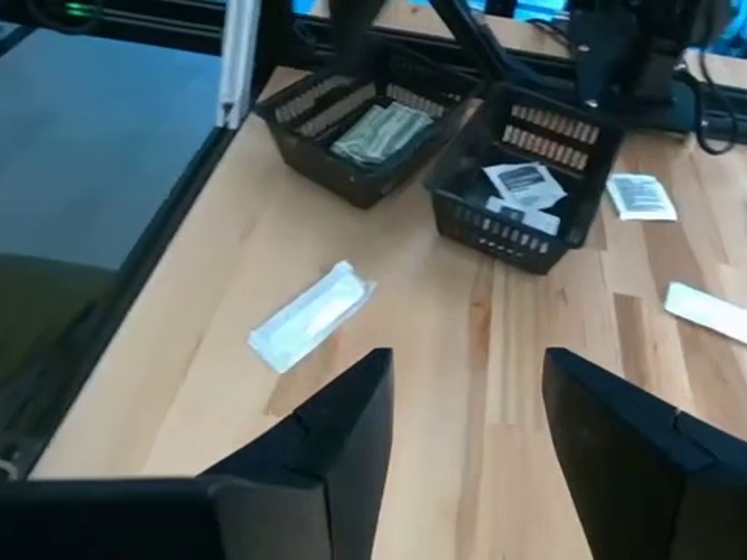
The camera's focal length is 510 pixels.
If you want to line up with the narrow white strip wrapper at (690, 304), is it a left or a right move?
right

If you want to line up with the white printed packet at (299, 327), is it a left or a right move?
left

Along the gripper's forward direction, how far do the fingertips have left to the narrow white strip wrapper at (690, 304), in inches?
9.5 inches

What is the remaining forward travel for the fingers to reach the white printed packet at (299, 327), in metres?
0.194 metres

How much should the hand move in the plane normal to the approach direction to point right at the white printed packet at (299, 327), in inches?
left 3.7 inches, down 3.4 inches

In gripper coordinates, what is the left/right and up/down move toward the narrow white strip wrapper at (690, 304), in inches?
right 7.1 inches, down 3.5 inches

